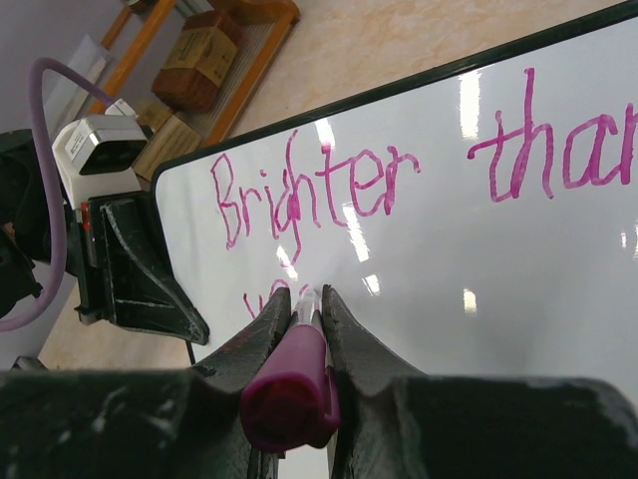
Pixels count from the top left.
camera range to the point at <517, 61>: 0.145 meters
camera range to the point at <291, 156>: 0.212 meters
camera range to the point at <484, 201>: 0.161 meters
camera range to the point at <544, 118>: 0.144 meters
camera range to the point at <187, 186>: 0.264 meters
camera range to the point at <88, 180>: 0.285 meters
